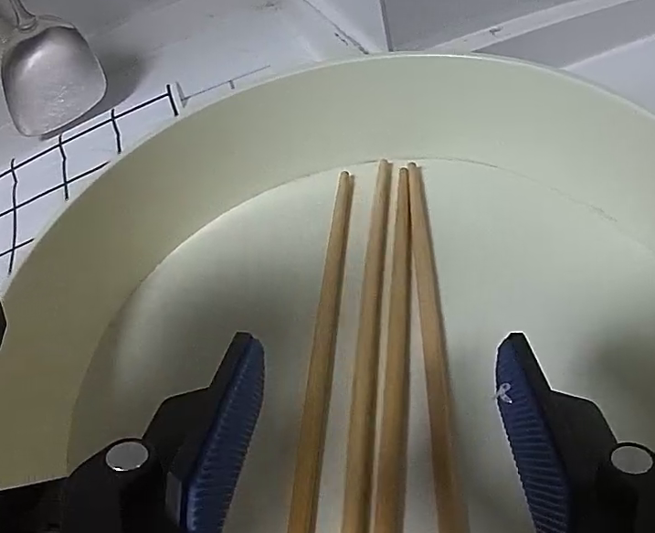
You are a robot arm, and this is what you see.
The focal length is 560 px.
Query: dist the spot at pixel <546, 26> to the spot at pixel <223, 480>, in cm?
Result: 33.3 cm
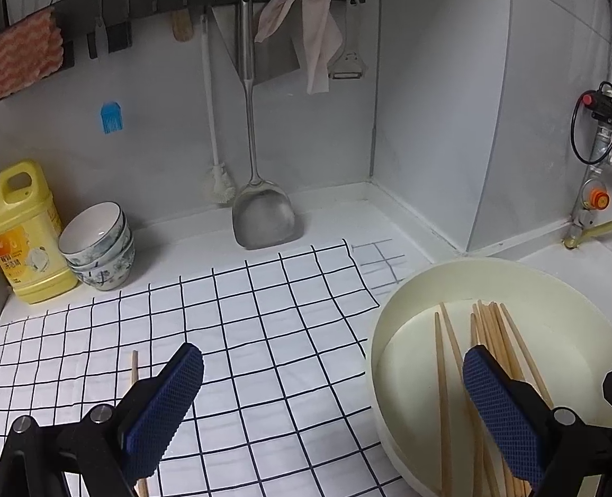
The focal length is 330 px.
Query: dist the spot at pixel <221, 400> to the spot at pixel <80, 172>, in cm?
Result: 40.0 cm
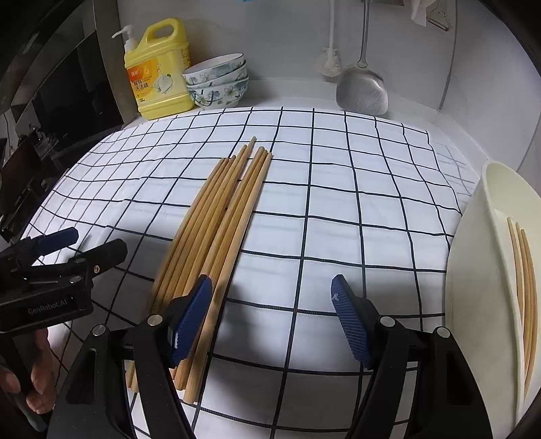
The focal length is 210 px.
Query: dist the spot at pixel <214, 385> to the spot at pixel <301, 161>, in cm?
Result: 21.7 cm
